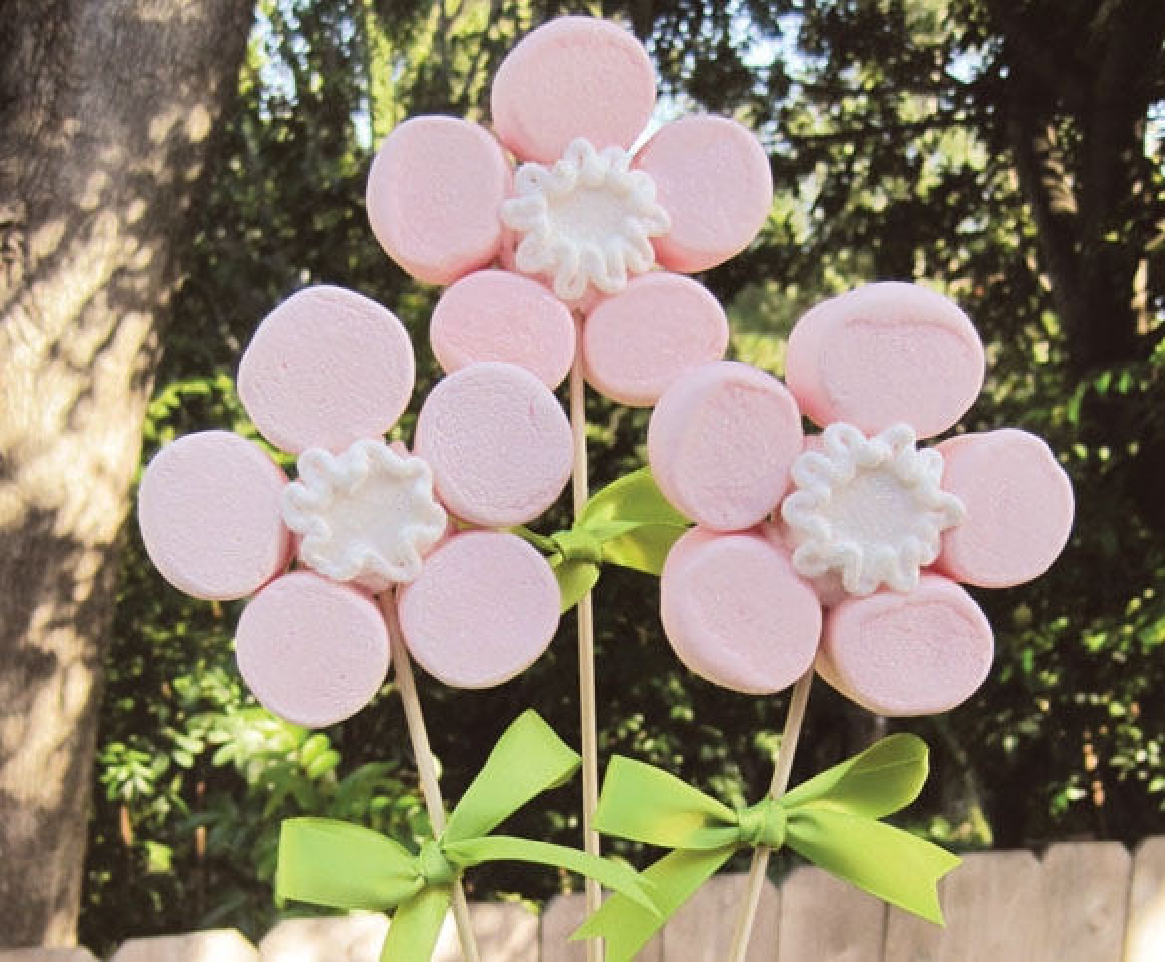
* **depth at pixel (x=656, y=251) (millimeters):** 359
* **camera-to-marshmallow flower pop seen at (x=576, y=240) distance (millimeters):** 347
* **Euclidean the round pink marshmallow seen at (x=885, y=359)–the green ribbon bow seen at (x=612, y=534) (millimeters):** 63
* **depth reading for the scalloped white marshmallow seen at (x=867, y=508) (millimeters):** 325
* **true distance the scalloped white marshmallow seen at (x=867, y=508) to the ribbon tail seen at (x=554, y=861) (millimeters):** 86
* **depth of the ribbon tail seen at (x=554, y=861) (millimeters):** 331
